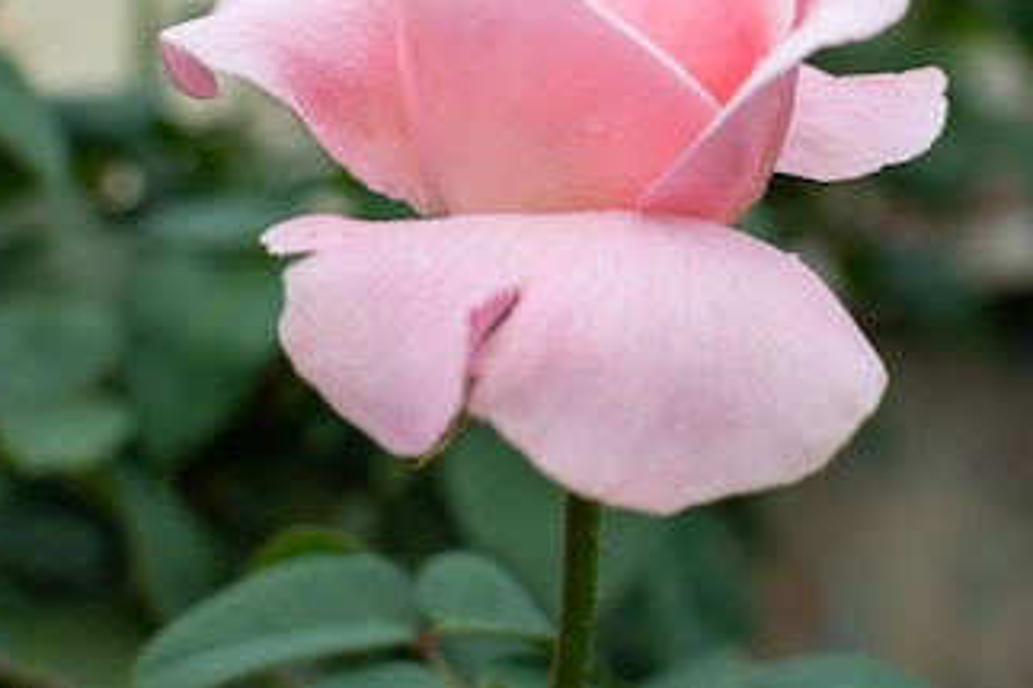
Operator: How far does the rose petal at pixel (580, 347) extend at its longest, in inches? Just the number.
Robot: 2.9
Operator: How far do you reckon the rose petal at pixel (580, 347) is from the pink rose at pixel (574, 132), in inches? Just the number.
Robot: 1.3
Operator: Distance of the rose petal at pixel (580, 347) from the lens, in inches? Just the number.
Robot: 15.3
